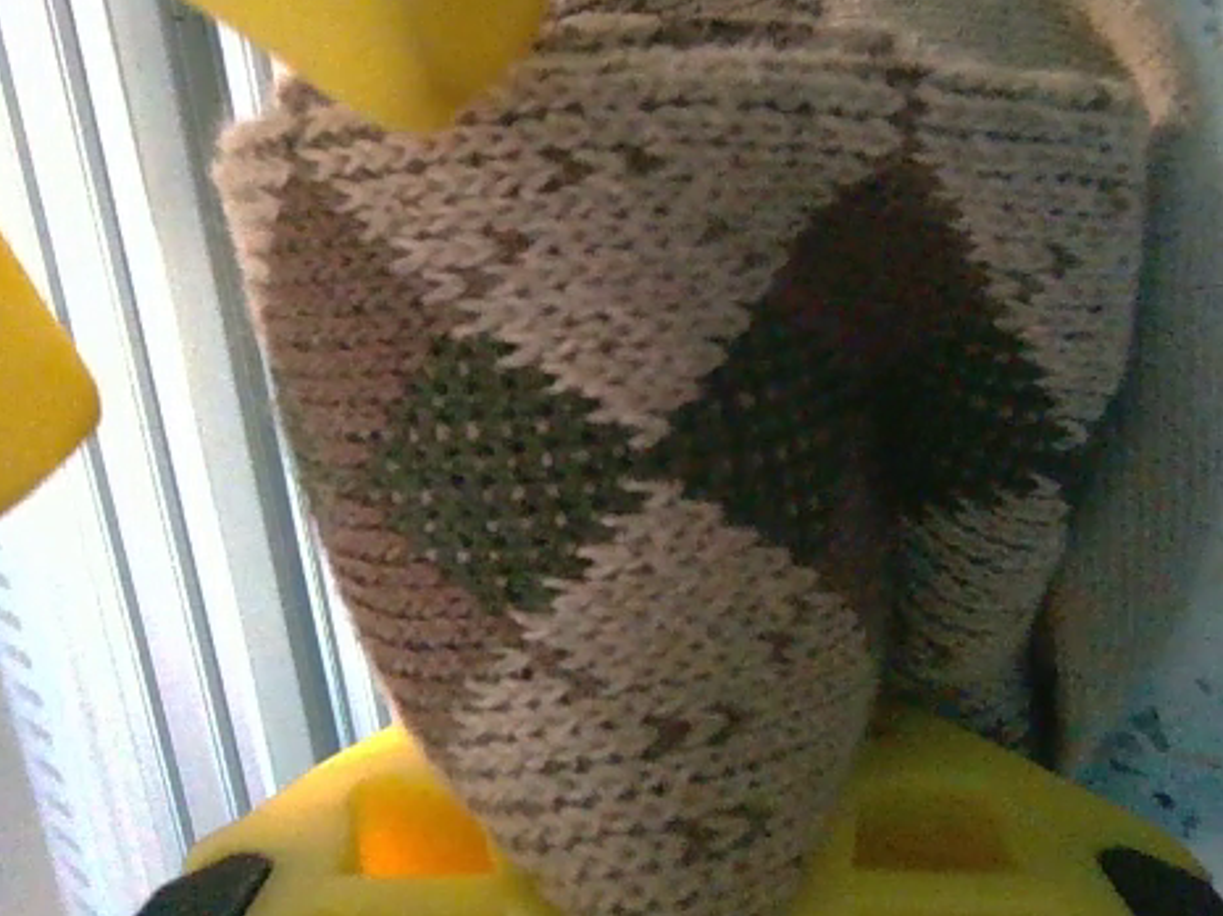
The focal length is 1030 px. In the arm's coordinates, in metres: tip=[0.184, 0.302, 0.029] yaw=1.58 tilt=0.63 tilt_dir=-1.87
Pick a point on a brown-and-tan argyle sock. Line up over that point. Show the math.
Brown-and-tan argyle sock: at (698, 369)
Where the gripper would land: (806, 622)
Gap right in the picture ≈ 0.016 m (measured in the arm's xy plane; from this camera angle, the point appears left of the landing spot)
Gap up in the picture ≈ 0.043 m
Picture right, in the arm's axes = (cos(yaw), sin(yaw)) = (cos(1.58), sin(1.58)) = (-0.009, 1.000)
Picture up, in the arm's axes = (-sin(yaw), cos(yaw)) = (-1.000, -0.009)
Move = gap right × picture right + gap up × picture up = 0.016 × (-0.009, 1.000) + 0.043 × (-1.000, -0.009) = (-0.043, 0.016) m
Goal = tip + move = (0.184, 0.302) + (-0.043, 0.016) = (0.141, 0.318) m
Distance to move = √((-0.043)² + 0.016²) = 0.046 m
Lined up to begin with (within 0.02 m)? 0.046 ≥ 0.02, so no
